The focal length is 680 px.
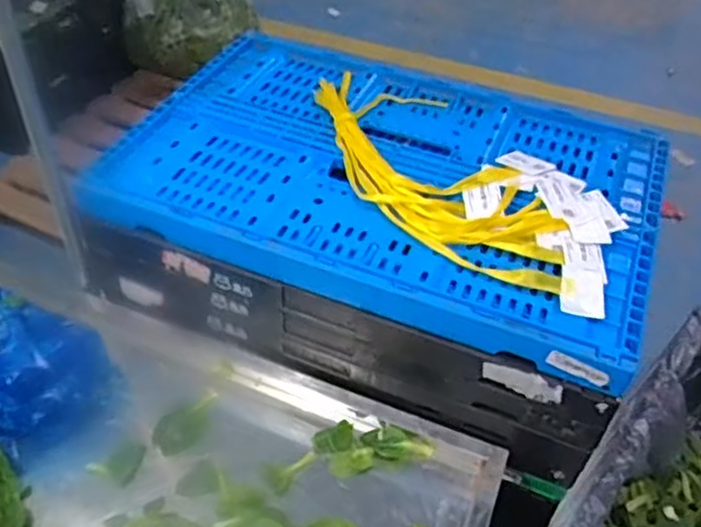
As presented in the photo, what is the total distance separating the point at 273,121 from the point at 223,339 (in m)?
0.27

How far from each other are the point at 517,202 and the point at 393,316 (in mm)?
185

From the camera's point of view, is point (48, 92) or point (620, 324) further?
point (48, 92)

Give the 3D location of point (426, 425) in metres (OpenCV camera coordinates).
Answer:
(0.079, 0.169, 0.708)

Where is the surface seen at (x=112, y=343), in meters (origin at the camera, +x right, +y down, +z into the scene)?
(-0.309, 0.104, 0.884)

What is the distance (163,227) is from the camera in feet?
2.31

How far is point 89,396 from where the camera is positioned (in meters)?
0.72

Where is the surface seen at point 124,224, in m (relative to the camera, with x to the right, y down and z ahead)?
(-0.237, -0.041, 0.716)

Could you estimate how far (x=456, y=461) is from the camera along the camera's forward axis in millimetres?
691

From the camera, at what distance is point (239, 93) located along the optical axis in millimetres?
854

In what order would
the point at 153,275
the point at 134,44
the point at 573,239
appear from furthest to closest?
the point at 134,44
the point at 153,275
the point at 573,239

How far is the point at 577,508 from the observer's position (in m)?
0.69

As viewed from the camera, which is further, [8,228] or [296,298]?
[8,228]

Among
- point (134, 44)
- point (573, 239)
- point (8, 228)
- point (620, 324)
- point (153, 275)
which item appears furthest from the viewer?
point (134, 44)

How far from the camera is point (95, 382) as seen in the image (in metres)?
0.72

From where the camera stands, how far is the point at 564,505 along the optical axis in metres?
0.71

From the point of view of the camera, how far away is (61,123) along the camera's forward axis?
6.989ft

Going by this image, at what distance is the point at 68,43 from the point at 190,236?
167.6 cm

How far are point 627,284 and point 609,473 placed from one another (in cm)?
21.0

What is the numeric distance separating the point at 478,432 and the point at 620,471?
158 mm

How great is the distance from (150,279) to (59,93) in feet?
5.24

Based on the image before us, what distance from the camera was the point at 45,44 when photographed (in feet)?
6.76
